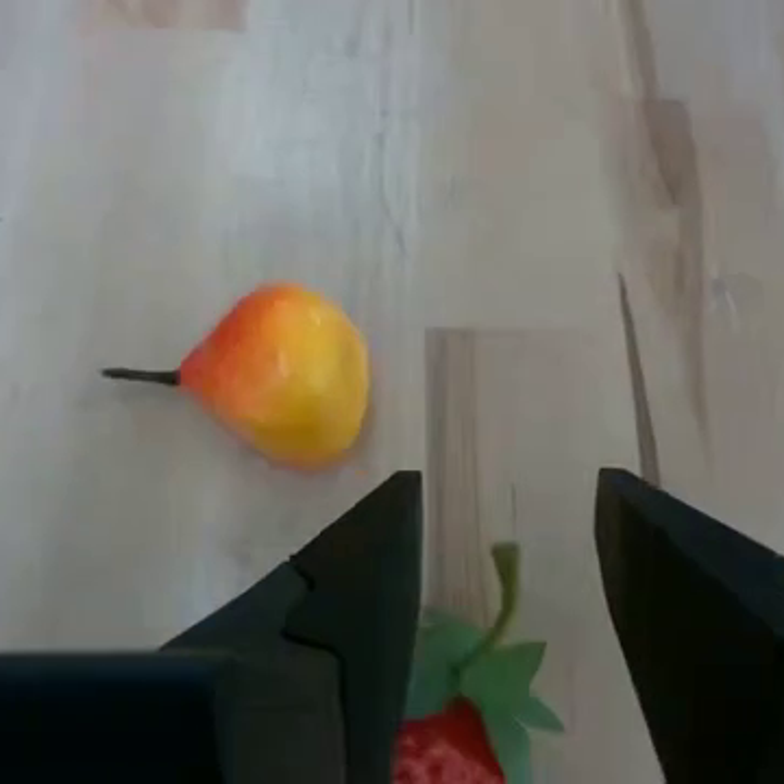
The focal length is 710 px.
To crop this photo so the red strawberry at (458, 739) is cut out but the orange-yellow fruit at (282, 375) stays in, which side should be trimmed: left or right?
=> right
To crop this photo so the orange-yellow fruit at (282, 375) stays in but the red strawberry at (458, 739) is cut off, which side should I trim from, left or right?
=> right
